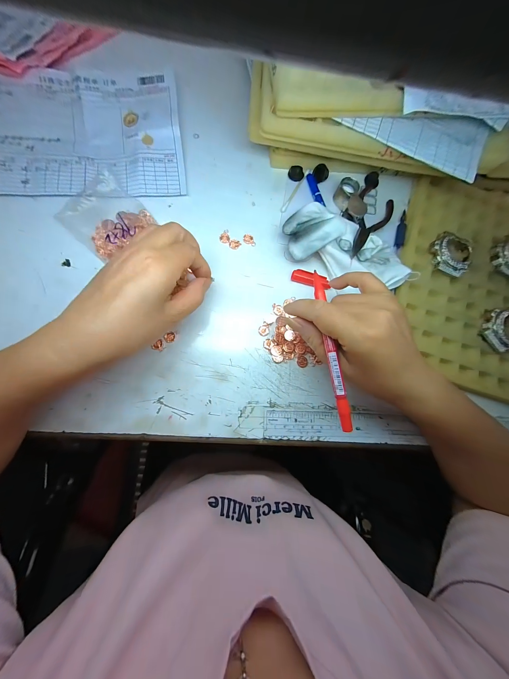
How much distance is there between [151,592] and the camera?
155 millimetres

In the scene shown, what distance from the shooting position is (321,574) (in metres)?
0.18

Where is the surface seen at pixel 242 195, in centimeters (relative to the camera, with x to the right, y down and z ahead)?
(-1.5, -17.1, 27.4)

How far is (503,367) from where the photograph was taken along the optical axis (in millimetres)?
266

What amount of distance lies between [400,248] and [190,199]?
0.26m

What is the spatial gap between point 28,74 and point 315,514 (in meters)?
0.54

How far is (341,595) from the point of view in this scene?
16.9 cm

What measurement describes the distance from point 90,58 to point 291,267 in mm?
331

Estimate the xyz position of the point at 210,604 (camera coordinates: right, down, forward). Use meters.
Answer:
(-0.031, 0.190, 0.165)

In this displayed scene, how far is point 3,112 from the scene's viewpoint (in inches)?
9.61

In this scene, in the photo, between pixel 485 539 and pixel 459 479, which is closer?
pixel 485 539

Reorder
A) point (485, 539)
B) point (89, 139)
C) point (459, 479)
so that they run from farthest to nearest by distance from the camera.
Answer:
point (89, 139) → point (459, 479) → point (485, 539)

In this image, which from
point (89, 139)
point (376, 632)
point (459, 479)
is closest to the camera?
point (376, 632)

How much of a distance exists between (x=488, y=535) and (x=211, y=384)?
0.28m

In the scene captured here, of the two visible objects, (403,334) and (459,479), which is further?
(459,479)

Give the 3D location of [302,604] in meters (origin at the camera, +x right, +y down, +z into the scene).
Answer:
(0.035, 0.192, 0.166)

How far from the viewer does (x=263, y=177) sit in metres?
0.28

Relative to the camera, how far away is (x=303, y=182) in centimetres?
28.3

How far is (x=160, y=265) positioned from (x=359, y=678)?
0.28 metres

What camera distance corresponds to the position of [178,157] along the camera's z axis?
0.857 feet

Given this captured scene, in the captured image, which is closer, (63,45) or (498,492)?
(498,492)

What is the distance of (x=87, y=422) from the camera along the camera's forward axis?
0.707 feet

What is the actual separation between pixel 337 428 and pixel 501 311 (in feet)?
0.75
